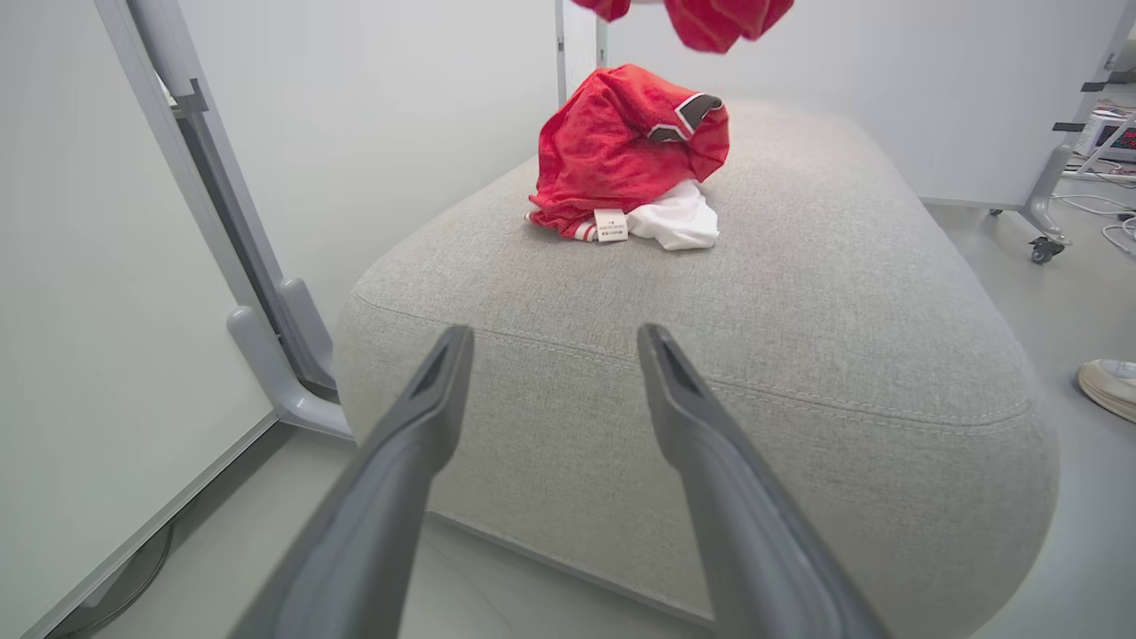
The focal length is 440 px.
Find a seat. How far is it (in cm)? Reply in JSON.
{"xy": [710, 337], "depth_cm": 28.0}
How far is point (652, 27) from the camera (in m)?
1.168
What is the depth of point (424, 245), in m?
0.419
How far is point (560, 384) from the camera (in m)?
0.296
